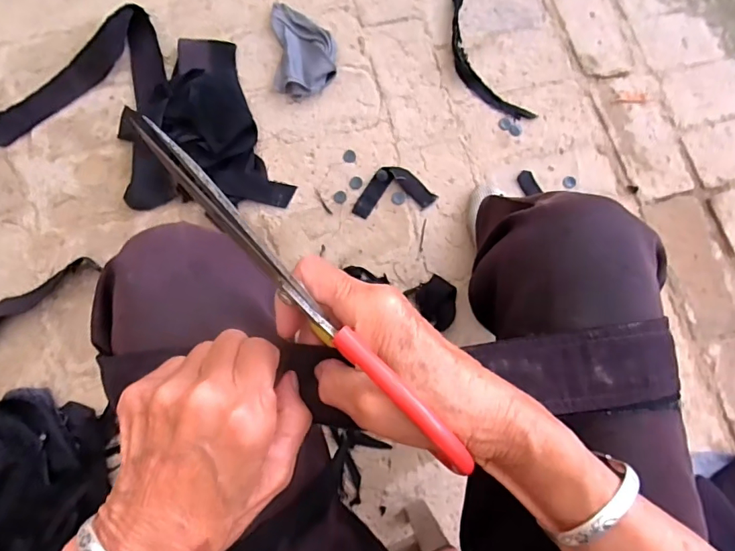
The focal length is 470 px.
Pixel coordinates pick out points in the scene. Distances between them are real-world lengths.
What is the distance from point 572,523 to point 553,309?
122 millimetres

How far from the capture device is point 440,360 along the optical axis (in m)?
0.228

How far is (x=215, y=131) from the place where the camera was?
30.57 inches

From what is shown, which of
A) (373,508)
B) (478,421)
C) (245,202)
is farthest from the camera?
(245,202)

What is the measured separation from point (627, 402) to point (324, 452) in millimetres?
231

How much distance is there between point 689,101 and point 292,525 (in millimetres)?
947

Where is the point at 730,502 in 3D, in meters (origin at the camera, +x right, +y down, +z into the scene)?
(0.509, 0.318, 0.665)

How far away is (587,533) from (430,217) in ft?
1.987

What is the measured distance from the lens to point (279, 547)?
0.966 ft

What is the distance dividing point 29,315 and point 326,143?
0.539 metres

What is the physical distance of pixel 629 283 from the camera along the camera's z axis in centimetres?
28.9

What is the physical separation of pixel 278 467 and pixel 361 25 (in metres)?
0.835

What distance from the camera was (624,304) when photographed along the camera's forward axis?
28.7cm

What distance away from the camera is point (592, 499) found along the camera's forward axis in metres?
0.223

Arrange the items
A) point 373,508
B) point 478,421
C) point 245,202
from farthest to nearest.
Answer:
point 245,202 → point 373,508 → point 478,421

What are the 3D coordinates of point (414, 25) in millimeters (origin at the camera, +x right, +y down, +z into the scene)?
(86, -455, 862)

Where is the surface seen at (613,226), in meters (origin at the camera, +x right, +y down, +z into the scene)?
(0.156, -0.031, 0.300)

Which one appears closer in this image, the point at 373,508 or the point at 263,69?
the point at 373,508

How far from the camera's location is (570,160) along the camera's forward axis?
0.817 metres

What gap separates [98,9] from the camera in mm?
861

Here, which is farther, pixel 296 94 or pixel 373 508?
pixel 296 94

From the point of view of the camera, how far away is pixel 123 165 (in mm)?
800
